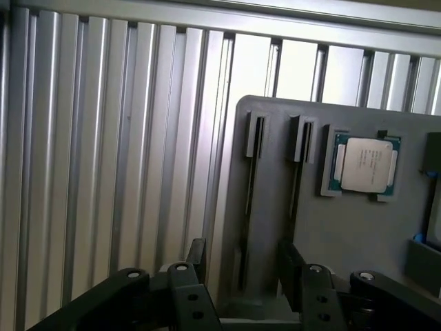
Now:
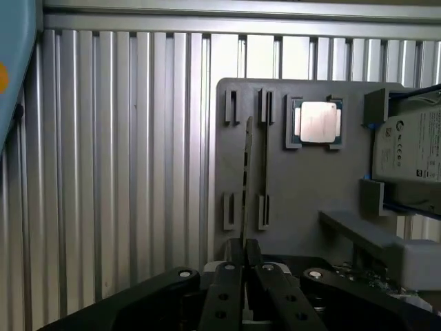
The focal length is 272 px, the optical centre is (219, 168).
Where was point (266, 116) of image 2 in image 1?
[301, 155]
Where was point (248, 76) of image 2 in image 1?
[279, 93]
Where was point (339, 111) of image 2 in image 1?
[395, 153]
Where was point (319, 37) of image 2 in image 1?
[376, 51]
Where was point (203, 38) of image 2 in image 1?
[225, 38]
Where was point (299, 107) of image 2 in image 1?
[344, 143]
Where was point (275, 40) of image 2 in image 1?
[319, 49]
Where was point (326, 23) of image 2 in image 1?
[388, 33]
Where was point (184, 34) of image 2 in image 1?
[200, 31]
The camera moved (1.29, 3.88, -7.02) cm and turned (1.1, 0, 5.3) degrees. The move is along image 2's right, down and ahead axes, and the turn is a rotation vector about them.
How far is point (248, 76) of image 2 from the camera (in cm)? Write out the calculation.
Same point in image 1: (279, 93)
Lens distortion: small
With the camera's turn undone = (279, 93) rotated by (-1.1, 0, -5.3) degrees = (272, 93)
Disparity in x = 272 - 248 = 24 px
Pixels from centre = 272 - 219 = 53 px
Depth = (focal length * move right - pixels from centre * move ahead) / disparity = (272 * 1.29 - 53 * (-7.02)) / 24 = (350.88 - (-372.06)) / 24 = 722.94 / 24 = 30.1 cm
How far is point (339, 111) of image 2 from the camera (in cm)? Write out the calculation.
Same point in image 1: (395, 153)
Lens distortion: small
With the camera's turn undone = (395, 153) rotated by (-1.1, 0, -5.3) degrees = (393, 142)
Disparity in x = 393 - 339 = 54 px
Pixels from centre = 393 - 219 = 174 px
Depth = (focal length * move right - pixels from centre * move ahead) / disparity = (272 * 1.29 - 174 * (-7.02)) / 54 = (350.88 - (-1221.48)) / 54 = 1572.36 / 54 = 29.1 cm
